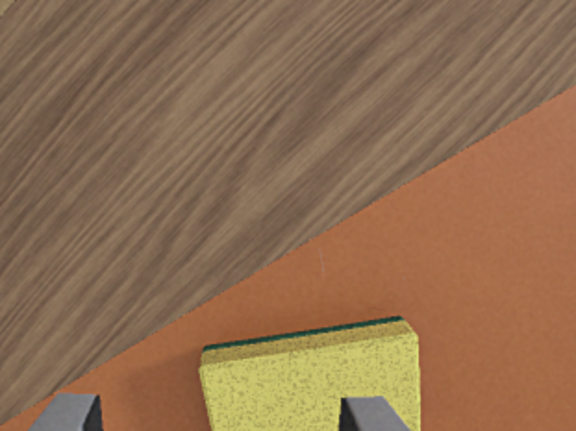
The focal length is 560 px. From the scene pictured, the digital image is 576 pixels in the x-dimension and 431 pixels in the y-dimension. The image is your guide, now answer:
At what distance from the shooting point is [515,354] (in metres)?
0.266

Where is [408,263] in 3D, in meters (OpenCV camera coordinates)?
(0.056, 0.022, 0.253)

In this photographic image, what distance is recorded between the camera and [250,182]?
0.794 feet

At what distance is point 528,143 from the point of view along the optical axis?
24.8 cm

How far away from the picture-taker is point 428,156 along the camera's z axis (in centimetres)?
24.6

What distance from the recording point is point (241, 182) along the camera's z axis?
0.242 metres

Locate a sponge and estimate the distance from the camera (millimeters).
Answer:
[300, 393], 233 millimeters

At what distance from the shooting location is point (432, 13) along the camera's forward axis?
0.236 m

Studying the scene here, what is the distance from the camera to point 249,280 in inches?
9.79

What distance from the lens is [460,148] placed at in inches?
9.71
